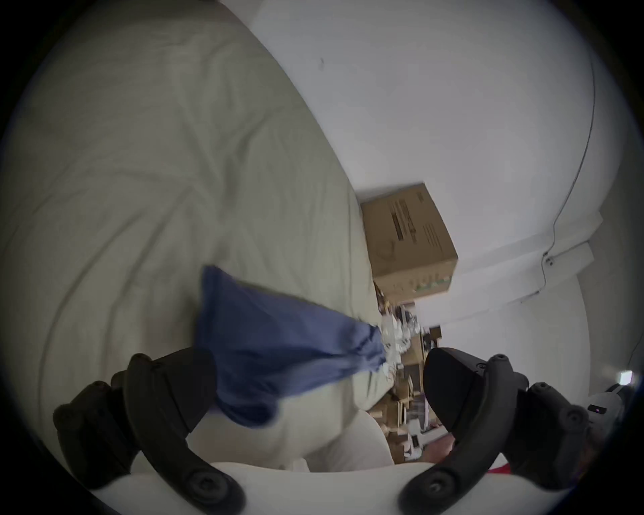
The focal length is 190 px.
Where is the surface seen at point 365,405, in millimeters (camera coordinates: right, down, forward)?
(134, 459, 467)

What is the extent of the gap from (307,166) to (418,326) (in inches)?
66.84

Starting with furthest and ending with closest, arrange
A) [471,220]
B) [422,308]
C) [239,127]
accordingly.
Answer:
[422,308] → [471,220] → [239,127]

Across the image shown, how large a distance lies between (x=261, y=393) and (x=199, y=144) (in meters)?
0.30

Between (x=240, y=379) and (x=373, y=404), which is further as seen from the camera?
(x=373, y=404)

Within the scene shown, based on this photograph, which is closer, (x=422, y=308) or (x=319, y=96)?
(x=319, y=96)

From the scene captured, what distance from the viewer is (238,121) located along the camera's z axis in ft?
0.82

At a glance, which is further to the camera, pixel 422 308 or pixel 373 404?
pixel 422 308

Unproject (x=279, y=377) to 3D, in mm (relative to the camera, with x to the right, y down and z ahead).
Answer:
(-51, 144, 197)

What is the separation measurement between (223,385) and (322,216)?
440mm

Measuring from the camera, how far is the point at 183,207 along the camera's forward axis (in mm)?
149

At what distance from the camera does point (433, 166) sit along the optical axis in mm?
1029

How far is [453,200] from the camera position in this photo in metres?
1.27

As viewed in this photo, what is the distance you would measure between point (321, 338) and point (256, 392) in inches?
6.68

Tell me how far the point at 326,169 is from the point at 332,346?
61.6 cm

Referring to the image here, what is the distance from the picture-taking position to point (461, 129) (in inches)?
29.94

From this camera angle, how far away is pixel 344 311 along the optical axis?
0.47 meters

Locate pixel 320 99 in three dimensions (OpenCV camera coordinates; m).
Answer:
(-0.008, -0.778, 0.717)

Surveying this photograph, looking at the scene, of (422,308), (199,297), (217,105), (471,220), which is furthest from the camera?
(422,308)

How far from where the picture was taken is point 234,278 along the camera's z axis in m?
0.19

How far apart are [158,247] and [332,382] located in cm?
35.2

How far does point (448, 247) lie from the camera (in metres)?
0.89

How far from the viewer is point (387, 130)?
0.86m
